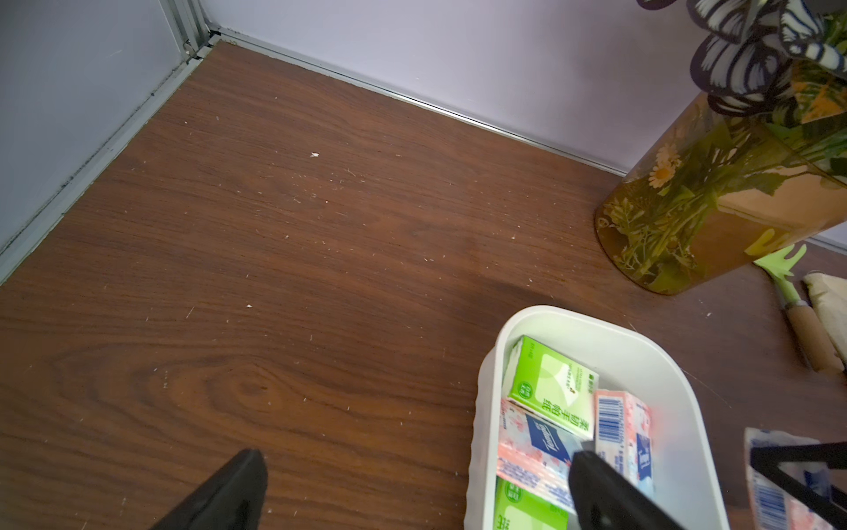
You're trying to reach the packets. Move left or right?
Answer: To line up with the packets, the gripper must shift right.
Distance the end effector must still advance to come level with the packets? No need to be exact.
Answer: Measured along the approach axis, the fingertips are short of the packets by 12 cm.
